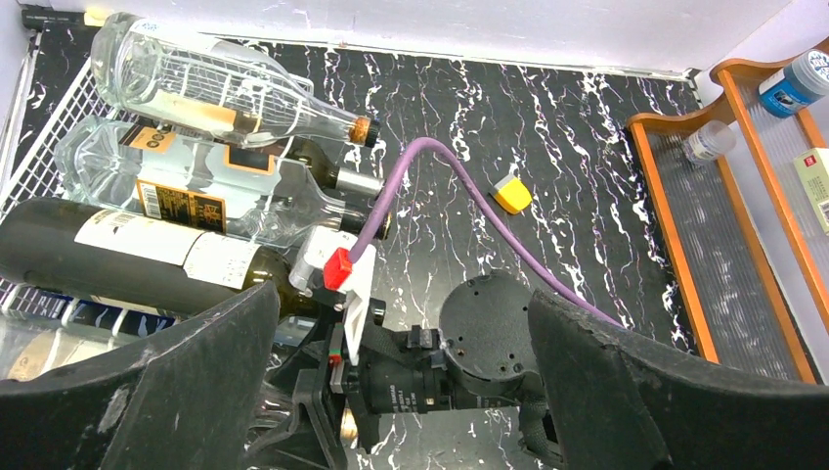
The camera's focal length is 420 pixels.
To hold on to the wine bottle @ (x=81, y=250) with a single half-width crop, which side should I cut away, right or left?
A) left
B) right
B
To bring the wine bottle @ (x=81, y=250) and the gripper together by moving only the wine bottle @ (x=81, y=250), which way should it go in the camera view: right or left?
A) right
B) left
A
